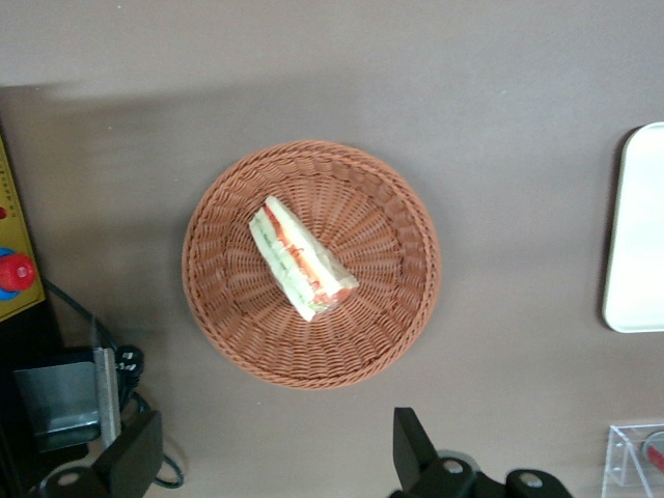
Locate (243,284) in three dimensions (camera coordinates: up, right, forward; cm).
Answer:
(-3.8, -11.4, 50.1)

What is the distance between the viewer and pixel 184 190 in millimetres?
487

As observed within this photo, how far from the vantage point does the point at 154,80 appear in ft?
1.504

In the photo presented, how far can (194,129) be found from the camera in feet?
1.545

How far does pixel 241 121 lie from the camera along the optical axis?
1.541ft

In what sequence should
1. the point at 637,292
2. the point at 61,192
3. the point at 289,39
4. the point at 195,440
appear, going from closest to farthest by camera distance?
the point at 289,39 < the point at 61,192 < the point at 637,292 < the point at 195,440

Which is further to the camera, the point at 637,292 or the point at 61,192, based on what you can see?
the point at 637,292

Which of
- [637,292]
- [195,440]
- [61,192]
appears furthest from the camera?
[195,440]

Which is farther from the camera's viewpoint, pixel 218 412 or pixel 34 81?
pixel 218 412

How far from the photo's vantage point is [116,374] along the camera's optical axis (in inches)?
20.07

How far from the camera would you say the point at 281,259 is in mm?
416

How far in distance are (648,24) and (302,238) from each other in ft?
1.494

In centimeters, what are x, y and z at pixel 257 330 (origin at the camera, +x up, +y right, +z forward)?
(-9.7, -9.8, 51.2)

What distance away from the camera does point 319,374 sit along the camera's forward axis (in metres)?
0.498

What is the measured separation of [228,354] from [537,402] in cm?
42.7

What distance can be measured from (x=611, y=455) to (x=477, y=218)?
411mm

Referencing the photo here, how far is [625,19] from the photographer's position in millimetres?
450

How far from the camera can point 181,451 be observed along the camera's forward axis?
0.572m

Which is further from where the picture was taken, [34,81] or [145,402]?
[145,402]

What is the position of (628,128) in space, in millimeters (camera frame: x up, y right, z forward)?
(150, 350, 477)

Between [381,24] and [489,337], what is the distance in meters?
0.410

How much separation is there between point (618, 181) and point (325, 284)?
391mm

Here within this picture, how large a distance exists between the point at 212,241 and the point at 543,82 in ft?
1.401
